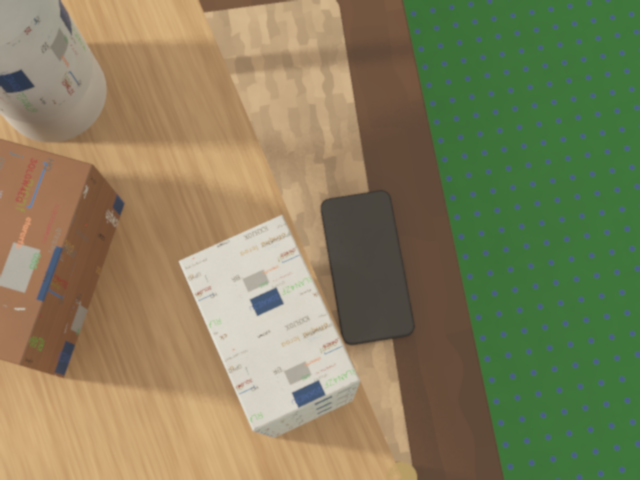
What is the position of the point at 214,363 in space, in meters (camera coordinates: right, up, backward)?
(-0.071, -0.083, -0.620)

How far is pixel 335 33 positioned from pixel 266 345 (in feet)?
2.09

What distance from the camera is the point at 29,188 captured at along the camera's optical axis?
556 mm

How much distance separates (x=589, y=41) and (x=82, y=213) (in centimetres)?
142.0

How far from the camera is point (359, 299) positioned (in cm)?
94.8

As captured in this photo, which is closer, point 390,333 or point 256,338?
point 256,338

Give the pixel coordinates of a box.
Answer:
(271,328)

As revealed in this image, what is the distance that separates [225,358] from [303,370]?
3.9cm

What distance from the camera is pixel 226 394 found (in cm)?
61.5

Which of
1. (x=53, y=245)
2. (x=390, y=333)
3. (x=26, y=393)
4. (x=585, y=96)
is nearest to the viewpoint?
(x=53, y=245)

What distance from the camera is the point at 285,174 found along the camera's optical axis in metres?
0.99

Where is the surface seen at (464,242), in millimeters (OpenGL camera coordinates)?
(263, -5, -1680)

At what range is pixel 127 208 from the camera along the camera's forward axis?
64.5 cm

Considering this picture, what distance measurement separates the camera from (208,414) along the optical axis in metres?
0.61

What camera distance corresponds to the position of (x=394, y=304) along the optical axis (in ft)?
3.11

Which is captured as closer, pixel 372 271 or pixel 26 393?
pixel 26 393

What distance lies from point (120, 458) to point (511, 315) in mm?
1144

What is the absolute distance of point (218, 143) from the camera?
65.6 cm
